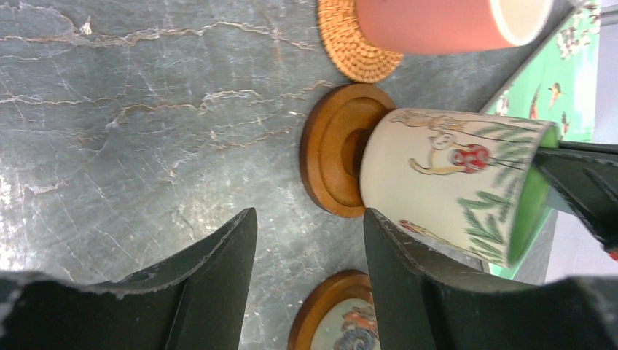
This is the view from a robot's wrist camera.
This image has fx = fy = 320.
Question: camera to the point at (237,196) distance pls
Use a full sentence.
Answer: The range from the camera to the point at (237,196) is 8.3 inches.

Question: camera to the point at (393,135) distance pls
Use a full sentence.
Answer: The range from the camera to the point at (393,135) is 9.3 inches.

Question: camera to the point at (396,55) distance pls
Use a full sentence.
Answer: The range from the camera to the point at (396,55) is 10.6 inches.

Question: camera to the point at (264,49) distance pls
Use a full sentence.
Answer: The range from the camera to the point at (264,49) is 8.0 inches.

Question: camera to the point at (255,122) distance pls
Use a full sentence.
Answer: The range from the camera to the point at (255,122) is 8.2 inches.

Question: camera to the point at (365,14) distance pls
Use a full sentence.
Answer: The range from the camera to the point at (365,14) is 8.8 inches.

